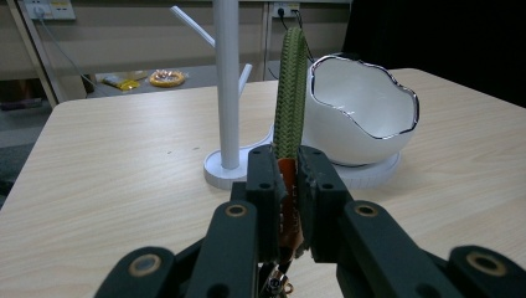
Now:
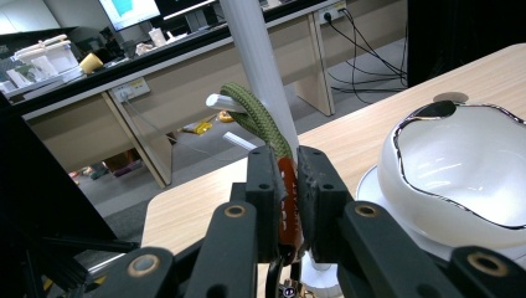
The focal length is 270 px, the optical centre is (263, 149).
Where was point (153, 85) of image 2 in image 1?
[80, 14]
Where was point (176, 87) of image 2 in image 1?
[109, 26]
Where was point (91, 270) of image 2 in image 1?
out of view
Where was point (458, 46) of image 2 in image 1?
hidden
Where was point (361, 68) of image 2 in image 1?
hidden
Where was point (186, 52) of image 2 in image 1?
out of view
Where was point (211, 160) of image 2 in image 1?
hidden
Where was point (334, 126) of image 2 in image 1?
[264, 85]
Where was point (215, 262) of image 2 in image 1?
on the gripper
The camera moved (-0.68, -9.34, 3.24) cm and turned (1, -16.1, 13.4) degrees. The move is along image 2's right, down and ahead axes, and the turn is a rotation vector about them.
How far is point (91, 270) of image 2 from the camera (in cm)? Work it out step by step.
Match in image 1: out of view, so can't triangulate
Depth by eye ≈ 121.4 cm
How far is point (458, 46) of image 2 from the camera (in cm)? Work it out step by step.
Match in image 1: hidden, so can't triangulate
Depth by eye ≈ 117.8 cm
